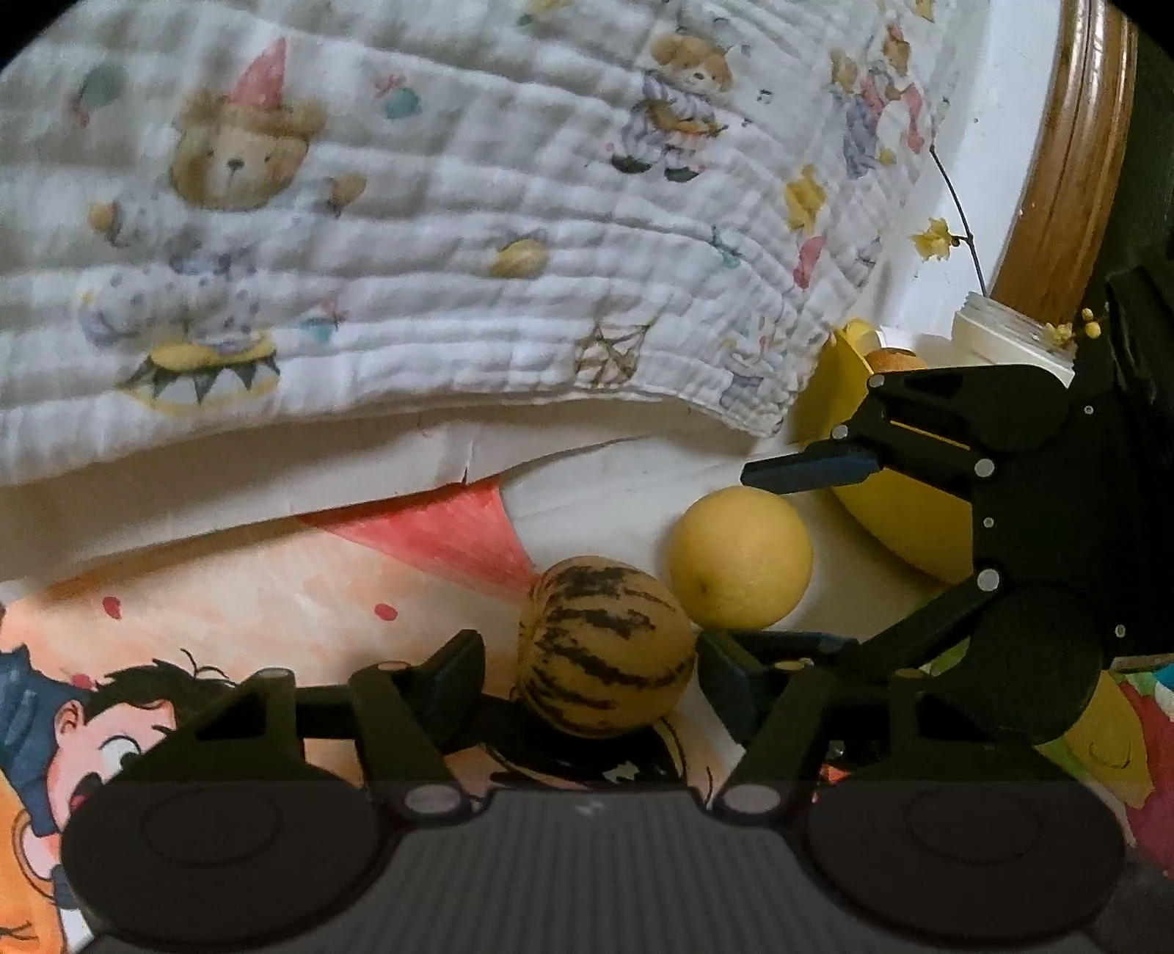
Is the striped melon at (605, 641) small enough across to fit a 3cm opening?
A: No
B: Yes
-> A
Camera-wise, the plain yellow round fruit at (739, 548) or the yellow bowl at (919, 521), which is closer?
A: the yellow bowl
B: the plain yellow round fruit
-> B
